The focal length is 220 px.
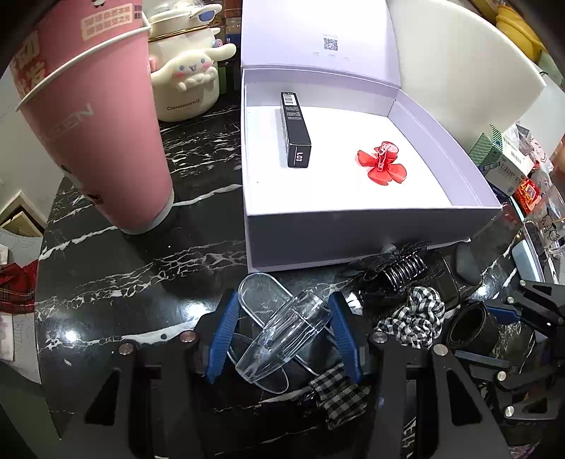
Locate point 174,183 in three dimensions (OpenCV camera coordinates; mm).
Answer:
(-95, -49, 171)

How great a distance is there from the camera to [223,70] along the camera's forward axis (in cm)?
22.2

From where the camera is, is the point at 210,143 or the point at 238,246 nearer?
the point at 238,246

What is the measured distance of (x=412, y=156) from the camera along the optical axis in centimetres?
22.1

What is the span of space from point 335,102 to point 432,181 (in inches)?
6.41

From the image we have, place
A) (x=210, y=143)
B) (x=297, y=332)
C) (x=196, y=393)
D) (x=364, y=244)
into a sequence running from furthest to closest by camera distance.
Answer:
(x=210, y=143), (x=364, y=244), (x=297, y=332), (x=196, y=393)

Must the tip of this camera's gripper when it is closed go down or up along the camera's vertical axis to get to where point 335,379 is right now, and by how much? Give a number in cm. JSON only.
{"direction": "down", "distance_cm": 3.5}

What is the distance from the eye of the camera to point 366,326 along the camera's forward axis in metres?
0.086

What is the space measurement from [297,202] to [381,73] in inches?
9.57

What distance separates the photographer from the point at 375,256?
128mm

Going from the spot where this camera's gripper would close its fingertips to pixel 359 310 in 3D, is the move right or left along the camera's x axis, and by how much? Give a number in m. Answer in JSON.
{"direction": "right", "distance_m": 0.050}

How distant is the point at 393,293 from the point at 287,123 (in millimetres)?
163

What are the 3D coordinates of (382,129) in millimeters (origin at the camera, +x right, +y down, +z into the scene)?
(137, -148, 244)

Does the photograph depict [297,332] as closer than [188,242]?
Yes

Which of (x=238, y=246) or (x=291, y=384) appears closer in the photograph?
(x=291, y=384)

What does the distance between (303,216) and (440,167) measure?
21.5 centimetres

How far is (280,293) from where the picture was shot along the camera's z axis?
0.429ft

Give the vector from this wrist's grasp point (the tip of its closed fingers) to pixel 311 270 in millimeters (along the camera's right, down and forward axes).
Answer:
(20, -14, 10)

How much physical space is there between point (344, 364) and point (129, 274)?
147mm

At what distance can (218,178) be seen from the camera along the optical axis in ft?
0.578

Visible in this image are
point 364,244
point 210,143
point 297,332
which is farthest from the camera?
point 210,143

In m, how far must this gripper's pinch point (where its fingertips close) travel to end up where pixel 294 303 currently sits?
0.019

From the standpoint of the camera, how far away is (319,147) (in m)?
0.203

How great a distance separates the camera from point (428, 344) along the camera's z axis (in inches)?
3.32

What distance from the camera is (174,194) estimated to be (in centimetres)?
16.5

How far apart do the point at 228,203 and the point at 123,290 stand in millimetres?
104

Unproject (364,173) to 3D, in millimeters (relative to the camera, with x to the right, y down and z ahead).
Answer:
(79, -62, 189)
